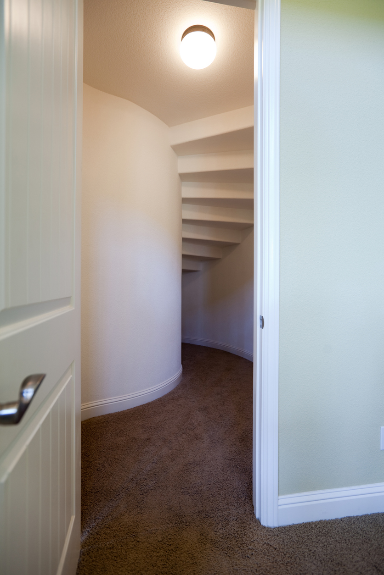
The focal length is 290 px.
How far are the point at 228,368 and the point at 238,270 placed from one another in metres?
1.54

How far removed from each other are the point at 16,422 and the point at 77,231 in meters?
0.74

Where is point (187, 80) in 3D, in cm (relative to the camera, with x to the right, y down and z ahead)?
(-4, -156, 221)

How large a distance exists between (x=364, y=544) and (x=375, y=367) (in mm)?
712

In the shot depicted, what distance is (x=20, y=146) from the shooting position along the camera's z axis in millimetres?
553

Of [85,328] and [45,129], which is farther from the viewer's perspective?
[85,328]

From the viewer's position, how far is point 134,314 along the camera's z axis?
254cm

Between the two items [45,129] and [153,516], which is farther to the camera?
[153,516]

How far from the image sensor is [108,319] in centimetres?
238

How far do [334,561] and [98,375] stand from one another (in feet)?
5.88

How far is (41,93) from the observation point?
662mm

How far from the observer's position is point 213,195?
135 inches

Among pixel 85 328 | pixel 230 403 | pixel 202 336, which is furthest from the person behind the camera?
pixel 202 336

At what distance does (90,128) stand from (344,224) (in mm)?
1991

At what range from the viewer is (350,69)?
4.41ft

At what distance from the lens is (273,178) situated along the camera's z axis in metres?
1.26

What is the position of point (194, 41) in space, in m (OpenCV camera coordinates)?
(0.02, -1.47, 1.75)

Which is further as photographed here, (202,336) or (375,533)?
(202,336)

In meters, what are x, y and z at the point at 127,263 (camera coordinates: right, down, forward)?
(-0.54, -0.20, 2.48)

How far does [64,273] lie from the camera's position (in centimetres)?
89

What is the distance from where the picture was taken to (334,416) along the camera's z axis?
1349mm

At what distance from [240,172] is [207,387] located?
2297mm

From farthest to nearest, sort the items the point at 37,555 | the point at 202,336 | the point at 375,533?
1. the point at 202,336
2. the point at 375,533
3. the point at 37,555
